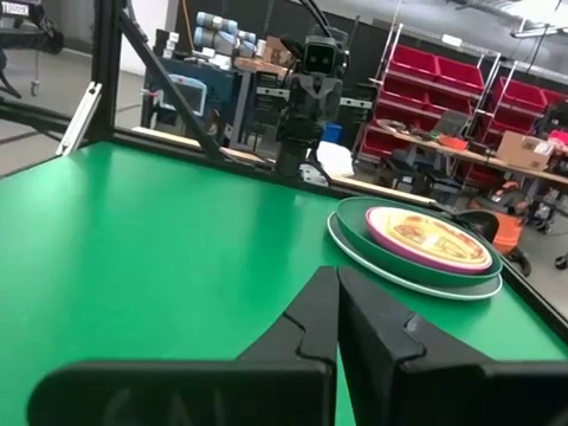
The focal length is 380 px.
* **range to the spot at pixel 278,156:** 72.6 centimeters.
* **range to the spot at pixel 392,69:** 325.7 centimeters.
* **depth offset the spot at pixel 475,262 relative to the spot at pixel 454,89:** -268.0 centimeters.
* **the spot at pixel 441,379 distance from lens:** 4.4 centimeters.
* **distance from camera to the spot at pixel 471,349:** 6.0 centimeters.
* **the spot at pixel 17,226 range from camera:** 39.5 centimeters.
